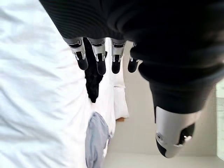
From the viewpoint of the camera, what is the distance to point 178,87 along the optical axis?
60mm

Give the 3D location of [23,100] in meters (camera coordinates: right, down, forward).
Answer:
(-0.291, 0.031, 0.357)

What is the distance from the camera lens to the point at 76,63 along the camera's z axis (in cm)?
39.9

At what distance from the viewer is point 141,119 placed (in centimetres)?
190.5

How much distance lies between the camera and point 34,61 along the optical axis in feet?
1.178

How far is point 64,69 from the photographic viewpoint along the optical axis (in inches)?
14.77

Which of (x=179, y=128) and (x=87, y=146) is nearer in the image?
(x=179, y=128)

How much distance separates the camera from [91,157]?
51.2 cm

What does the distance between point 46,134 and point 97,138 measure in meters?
0.219

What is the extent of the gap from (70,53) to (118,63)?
0.272 m

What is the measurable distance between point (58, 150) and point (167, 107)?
0.438m

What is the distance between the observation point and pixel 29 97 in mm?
359

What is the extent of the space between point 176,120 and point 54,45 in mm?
416

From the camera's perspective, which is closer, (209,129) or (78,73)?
(78,73)

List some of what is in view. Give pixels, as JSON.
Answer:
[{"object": "black garment", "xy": [92, 82]}]

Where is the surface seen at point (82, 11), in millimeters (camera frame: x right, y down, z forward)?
(-19, -48, 66)

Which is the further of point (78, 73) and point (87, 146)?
point (87, 146)

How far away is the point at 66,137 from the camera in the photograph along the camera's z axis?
38.8 centimetres
